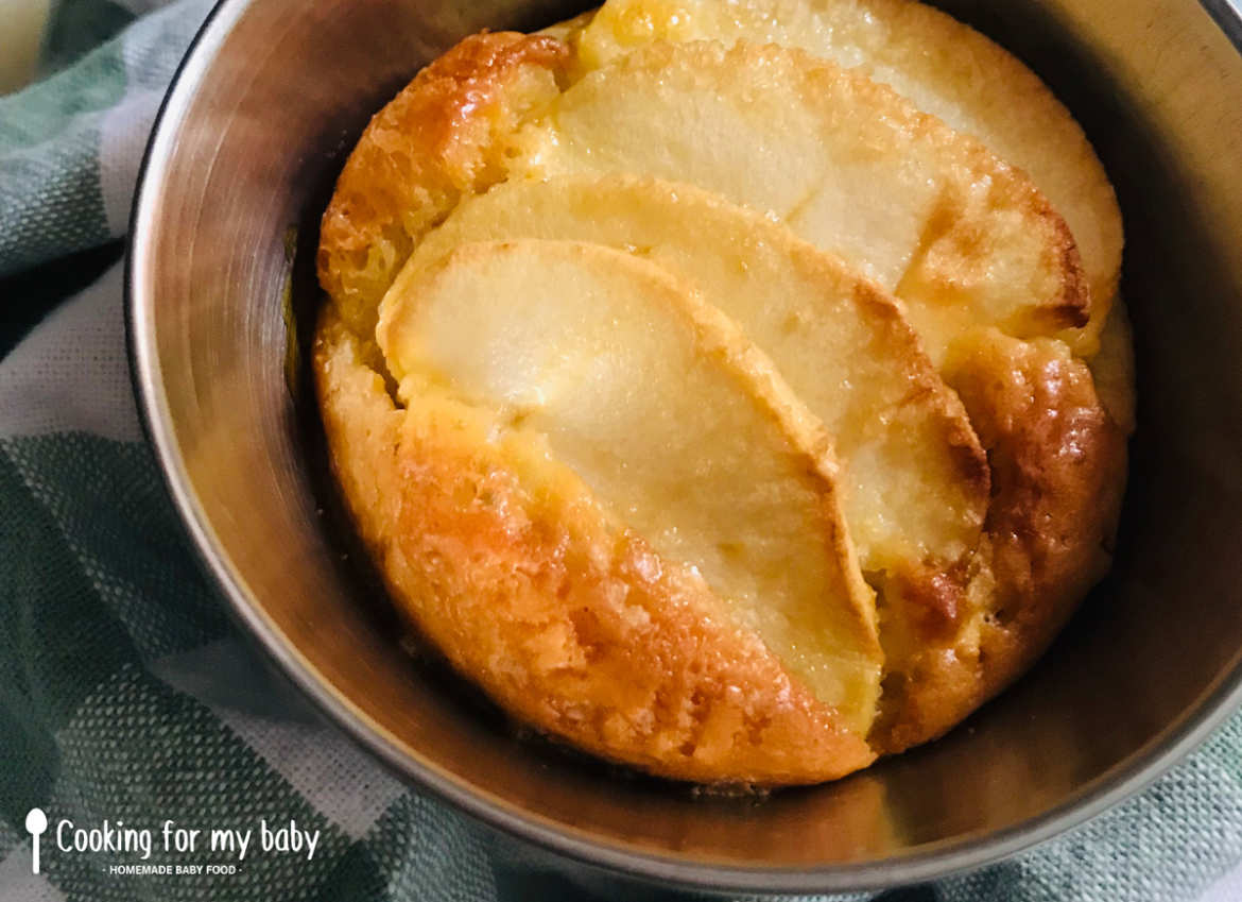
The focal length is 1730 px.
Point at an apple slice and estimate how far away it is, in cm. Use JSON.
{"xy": [793, 329], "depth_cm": 17.8}
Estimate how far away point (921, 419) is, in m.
0.179
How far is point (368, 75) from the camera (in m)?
0.205
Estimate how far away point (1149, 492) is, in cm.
19.6
